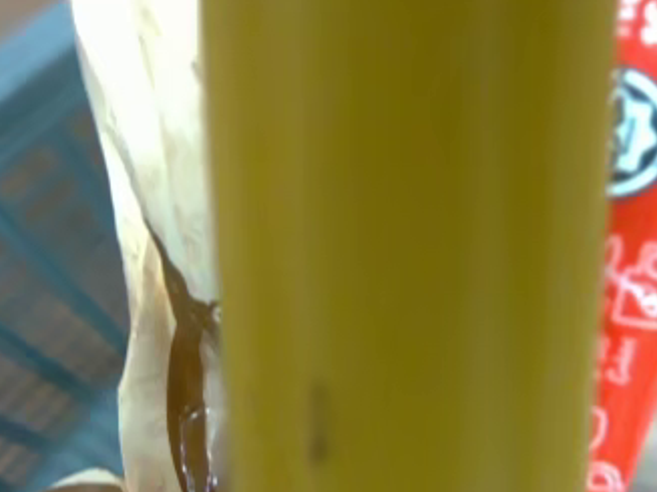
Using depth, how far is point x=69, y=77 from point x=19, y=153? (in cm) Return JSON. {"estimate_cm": 3.4}
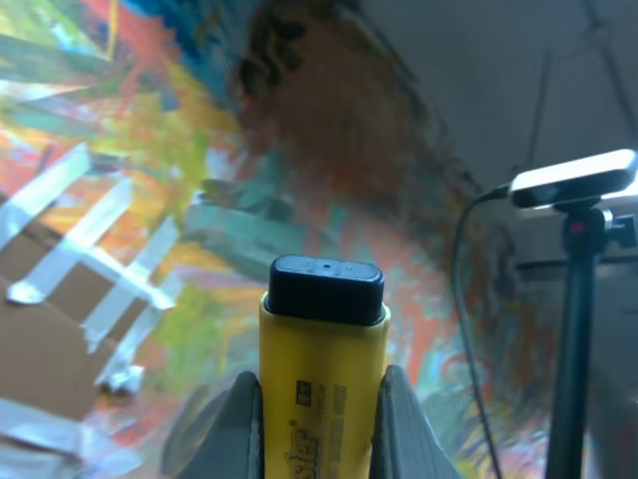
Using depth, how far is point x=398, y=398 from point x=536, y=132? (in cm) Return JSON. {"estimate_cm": 216.8}
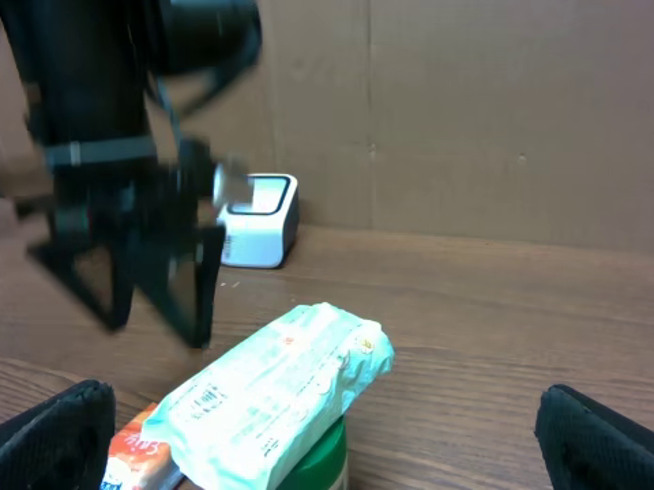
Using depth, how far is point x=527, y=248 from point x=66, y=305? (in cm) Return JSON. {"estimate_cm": 56.9}
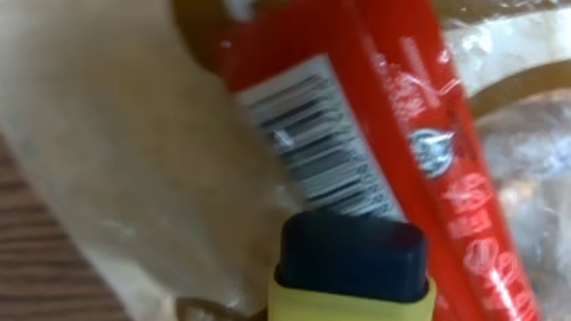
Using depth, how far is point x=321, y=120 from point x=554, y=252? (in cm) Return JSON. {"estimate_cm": 5.5}
